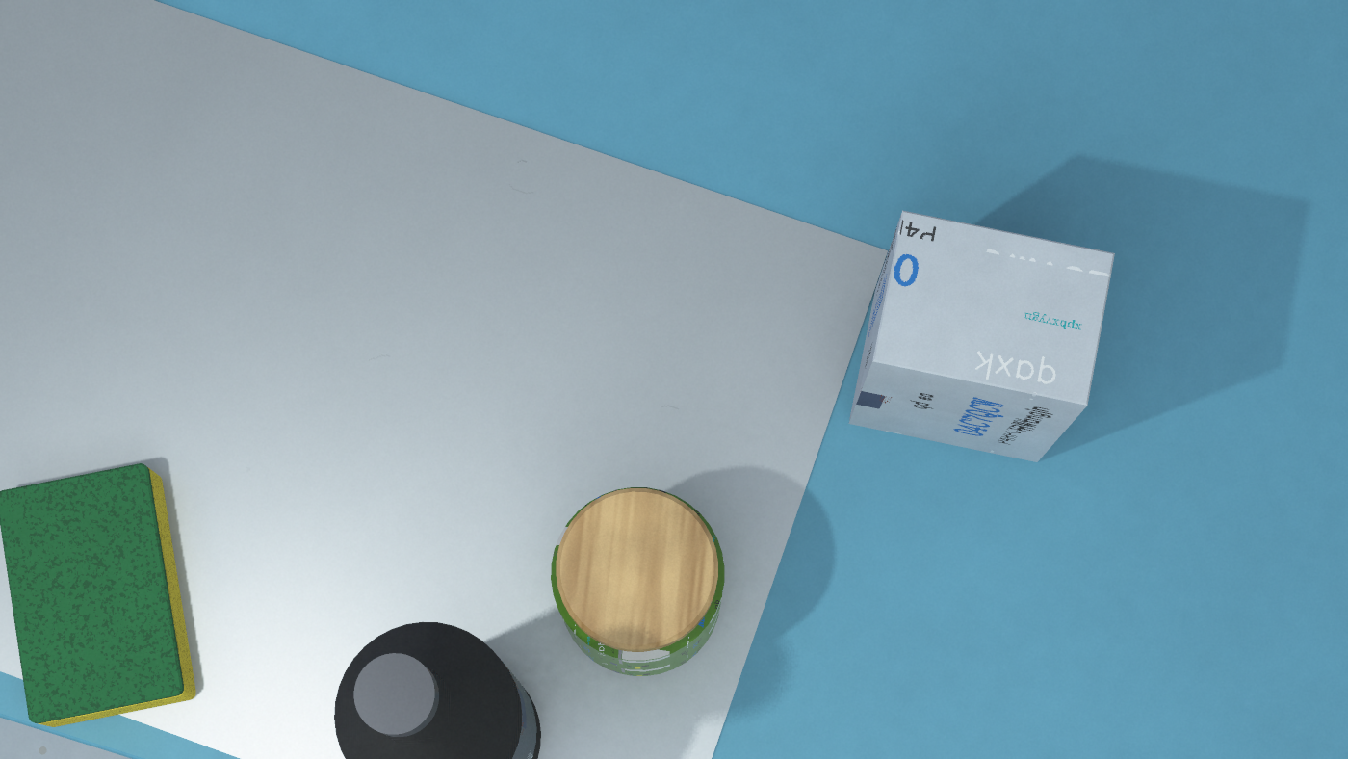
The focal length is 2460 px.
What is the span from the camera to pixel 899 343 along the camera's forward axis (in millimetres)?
1086

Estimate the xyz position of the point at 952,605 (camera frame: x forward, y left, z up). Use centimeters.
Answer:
(122.0, -13.8, -11.2)

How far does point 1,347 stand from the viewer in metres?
1.244

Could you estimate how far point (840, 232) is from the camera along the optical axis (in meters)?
1.257

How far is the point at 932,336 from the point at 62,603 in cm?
43.8

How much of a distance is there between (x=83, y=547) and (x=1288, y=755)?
23.44 inches

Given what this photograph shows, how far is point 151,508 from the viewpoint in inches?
46.87

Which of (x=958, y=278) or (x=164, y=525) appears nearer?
(x=958, y=278)

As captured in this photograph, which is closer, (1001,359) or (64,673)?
(1001,359)

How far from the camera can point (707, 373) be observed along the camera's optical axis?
4.071ft

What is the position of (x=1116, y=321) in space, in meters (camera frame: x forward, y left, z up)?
(1.248, -0.224, 0.030)

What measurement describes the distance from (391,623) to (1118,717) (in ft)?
1.184

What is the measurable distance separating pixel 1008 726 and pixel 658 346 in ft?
0.843

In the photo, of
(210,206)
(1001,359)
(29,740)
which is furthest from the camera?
(29,740)

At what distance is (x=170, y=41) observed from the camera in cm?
127.6

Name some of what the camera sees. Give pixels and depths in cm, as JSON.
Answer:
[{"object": "jar", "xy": [638, 581], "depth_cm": 110.1}, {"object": "sponge", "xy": [95, 595], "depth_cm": 118.2}]

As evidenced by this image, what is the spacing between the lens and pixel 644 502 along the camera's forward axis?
1.108 meters

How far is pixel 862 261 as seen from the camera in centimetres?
125.2
